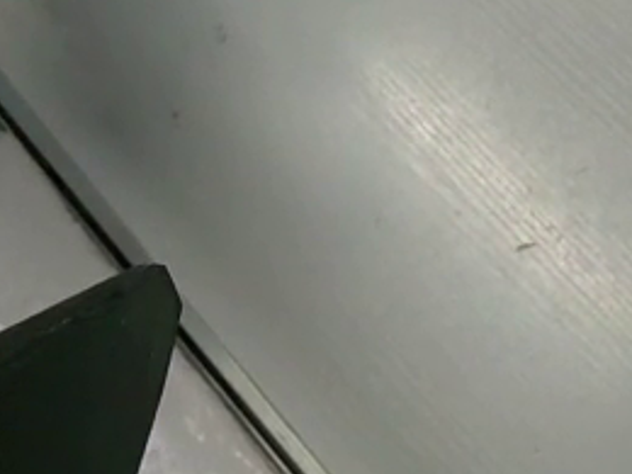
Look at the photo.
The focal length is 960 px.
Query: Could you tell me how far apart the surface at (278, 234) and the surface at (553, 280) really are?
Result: About 11.0 cm
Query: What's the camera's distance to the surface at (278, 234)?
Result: About 38.4 cm
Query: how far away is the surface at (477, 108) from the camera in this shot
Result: About 36.8 cm
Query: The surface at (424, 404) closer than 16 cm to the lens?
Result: No
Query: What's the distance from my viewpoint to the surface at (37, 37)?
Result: About 45.1 cm
